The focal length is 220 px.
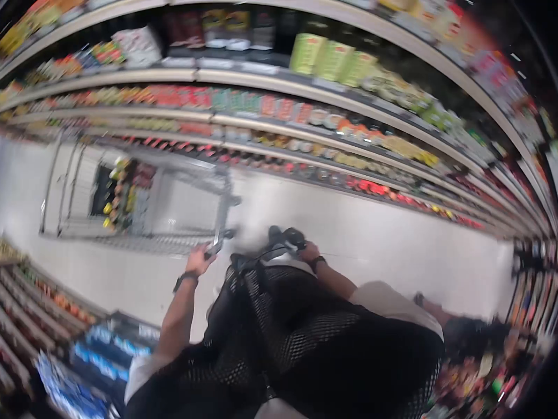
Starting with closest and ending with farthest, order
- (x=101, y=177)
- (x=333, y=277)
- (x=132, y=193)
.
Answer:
(x=333, y=277) → (x=101, y=177) → (x=132, y=193)

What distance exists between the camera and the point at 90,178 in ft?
2.287

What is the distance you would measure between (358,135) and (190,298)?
0.846 meters

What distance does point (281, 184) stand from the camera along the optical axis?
1.509m

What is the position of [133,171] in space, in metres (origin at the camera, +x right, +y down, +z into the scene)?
(-0.705, -0.185, 0.861)

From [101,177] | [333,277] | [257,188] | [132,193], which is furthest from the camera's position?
[257,188]

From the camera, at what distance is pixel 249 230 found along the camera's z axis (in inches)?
62.28

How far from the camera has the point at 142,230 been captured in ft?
3.261

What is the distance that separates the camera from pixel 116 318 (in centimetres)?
118.5

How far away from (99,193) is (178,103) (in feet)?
1.861

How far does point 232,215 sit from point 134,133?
91.4 cm

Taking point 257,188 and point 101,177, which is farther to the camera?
point 257,188

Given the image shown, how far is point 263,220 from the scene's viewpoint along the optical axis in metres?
1.588

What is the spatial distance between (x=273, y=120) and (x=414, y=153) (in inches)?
26.02

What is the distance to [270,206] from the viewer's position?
157.5cm

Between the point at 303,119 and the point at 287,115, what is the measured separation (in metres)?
0.066

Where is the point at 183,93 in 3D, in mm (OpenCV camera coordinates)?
(-345, -436, 660)

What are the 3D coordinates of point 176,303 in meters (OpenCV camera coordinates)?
(-0.254, 0.242, 0.462)

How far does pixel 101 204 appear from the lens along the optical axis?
2.479ft

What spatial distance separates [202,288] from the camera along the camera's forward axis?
4.474 ft

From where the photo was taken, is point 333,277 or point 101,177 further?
point 101,177

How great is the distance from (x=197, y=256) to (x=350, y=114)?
0.722 metres

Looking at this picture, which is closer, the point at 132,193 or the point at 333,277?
the point at 333,277
